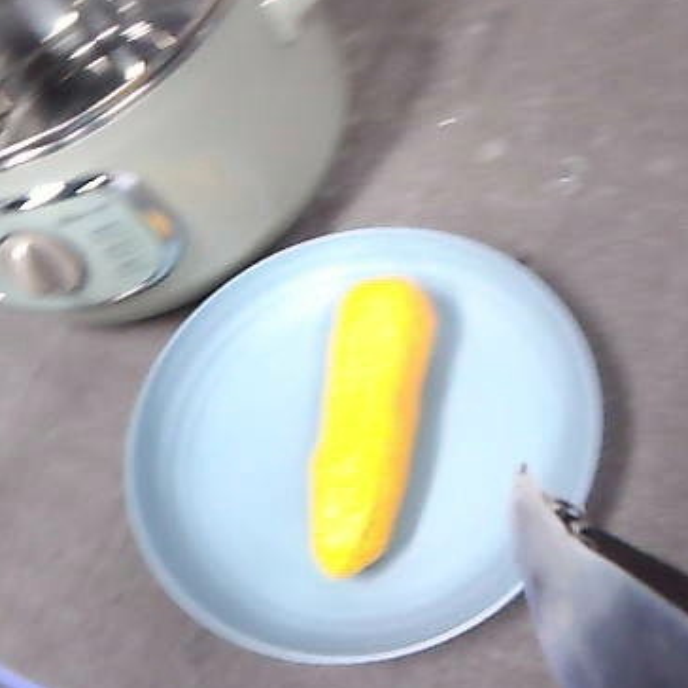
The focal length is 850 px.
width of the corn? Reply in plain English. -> Something like 3.7 centimetres.
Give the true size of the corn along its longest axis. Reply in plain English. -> close to 12.6 centimetres
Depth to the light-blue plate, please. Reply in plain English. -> The depth is 40.0 centimetres.
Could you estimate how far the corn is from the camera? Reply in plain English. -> Looks like 35.1 centimetres.
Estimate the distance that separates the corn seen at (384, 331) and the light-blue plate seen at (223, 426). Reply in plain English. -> The distance is about 9.3 centimetres.
